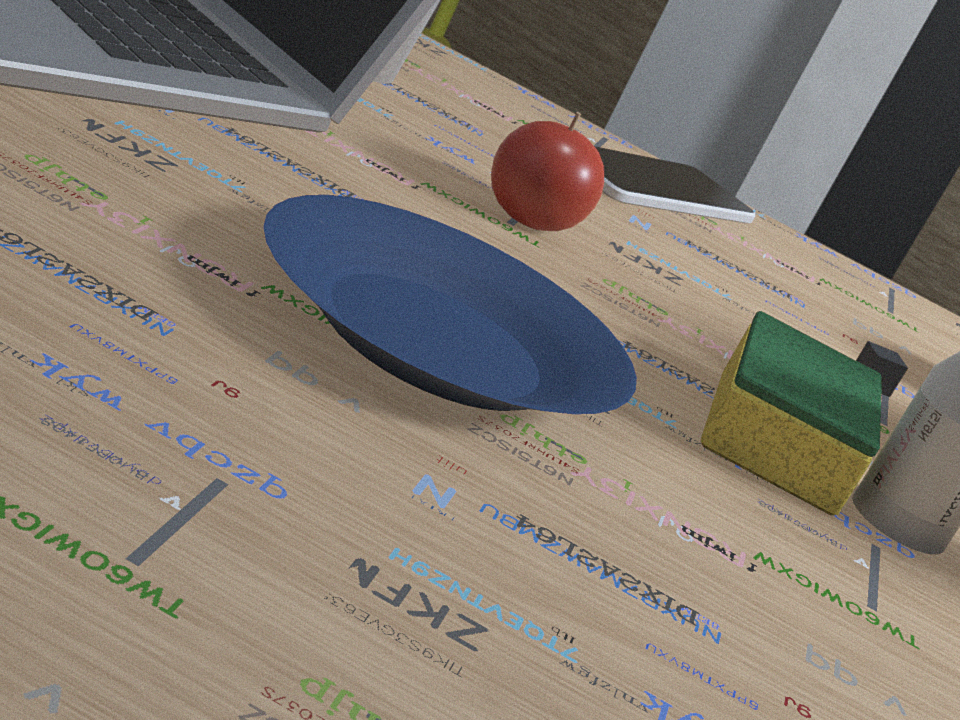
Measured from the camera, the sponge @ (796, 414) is 27.0 in away.
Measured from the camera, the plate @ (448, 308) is 27.6 in away.
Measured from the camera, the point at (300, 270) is 25.3 in away.
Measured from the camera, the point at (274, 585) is 18.3 in away.
